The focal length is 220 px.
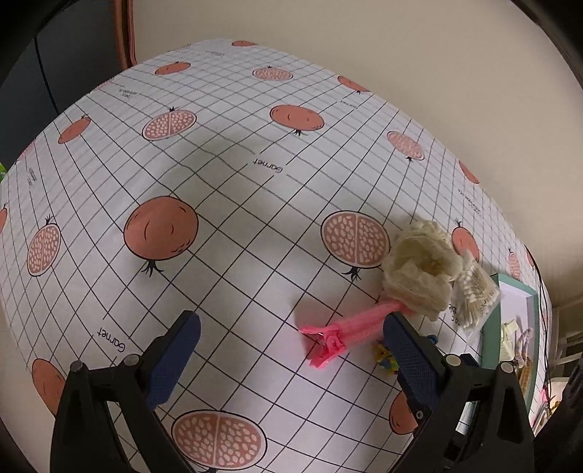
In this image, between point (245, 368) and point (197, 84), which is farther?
point (197, 84)

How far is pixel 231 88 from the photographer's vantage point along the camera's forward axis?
0.865 ft

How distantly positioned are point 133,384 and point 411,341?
0.106m

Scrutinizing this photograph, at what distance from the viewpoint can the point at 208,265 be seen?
0.166 metres

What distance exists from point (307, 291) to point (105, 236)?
187mm

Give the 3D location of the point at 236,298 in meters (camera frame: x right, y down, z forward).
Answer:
(-0.040, 0.036, 0.162)

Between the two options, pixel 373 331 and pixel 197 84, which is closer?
pixel 373 331

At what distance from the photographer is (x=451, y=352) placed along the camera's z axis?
0.179m

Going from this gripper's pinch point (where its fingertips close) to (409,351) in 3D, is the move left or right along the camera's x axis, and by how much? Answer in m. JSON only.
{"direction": "right", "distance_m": 0.051}

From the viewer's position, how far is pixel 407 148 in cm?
28.8

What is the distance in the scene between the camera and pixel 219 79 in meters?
0.271

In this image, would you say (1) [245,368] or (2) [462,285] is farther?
(2) [462,285]

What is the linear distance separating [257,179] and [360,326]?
0.157 metres

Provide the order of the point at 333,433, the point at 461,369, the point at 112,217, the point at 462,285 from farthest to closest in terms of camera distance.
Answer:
the point at 462,285 → the point at 112,217 → the point at 333,433 → the point at 461,369

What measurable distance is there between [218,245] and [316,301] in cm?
9.0

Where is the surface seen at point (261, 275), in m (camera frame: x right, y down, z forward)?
(-0.023, 0.020, 0.172)

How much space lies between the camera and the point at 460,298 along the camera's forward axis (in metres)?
0.186

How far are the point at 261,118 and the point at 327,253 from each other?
18.6 centimetres

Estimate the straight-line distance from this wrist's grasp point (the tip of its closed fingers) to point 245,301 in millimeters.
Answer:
46

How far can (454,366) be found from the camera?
58 millimetres

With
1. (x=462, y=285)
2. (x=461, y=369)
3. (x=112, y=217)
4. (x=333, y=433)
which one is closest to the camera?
(x=461, y=369)

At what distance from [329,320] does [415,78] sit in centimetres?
47.8

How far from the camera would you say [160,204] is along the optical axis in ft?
0.575

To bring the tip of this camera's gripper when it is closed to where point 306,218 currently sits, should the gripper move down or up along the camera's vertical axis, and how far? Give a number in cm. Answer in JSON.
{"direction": "up", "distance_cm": 6.3}

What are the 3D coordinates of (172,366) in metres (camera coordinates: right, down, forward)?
(-0.047, 0.047, 0.073)

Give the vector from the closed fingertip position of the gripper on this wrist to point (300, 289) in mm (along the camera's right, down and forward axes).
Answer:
(8, -4, 44)

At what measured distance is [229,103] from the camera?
0.810ft
